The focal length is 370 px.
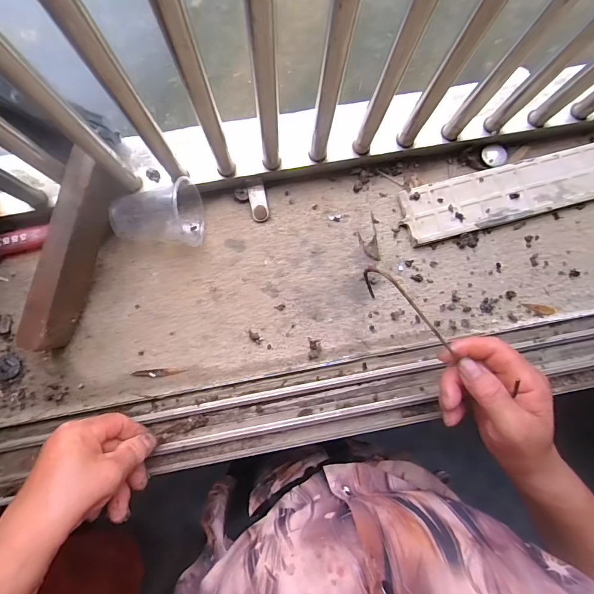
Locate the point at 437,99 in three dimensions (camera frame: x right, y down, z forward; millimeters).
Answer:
(125, -176, 334)

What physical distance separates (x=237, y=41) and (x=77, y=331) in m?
1.848

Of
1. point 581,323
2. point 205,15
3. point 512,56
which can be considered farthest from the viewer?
point 205,15

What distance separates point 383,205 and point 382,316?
12.8 centimetres

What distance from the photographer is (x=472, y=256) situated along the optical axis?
418mm

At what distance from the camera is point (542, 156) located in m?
0.426

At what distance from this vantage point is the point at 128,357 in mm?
391

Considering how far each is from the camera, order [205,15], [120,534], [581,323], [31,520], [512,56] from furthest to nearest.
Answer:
[205,15] → [120,534] → [581,323] → [512,56] → [31,520]

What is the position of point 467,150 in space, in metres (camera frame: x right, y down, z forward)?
(0.194, -0.167, 0.427)

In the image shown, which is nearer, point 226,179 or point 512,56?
point 512,56

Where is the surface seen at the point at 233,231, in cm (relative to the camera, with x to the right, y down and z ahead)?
(-7.1, -7.3, 41.8)

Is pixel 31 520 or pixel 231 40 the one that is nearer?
pixel 31 520

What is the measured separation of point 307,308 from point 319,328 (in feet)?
0.082

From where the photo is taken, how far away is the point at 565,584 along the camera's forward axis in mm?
264

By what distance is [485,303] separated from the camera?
40.6 centimetres

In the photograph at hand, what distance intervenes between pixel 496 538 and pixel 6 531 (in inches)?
13.53

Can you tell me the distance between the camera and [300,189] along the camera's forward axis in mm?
432

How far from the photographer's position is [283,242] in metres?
0.416

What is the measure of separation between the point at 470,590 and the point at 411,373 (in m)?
0.177

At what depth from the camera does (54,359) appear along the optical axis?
390 mm

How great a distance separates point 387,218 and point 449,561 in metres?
0.318

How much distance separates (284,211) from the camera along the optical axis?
426 millimetres
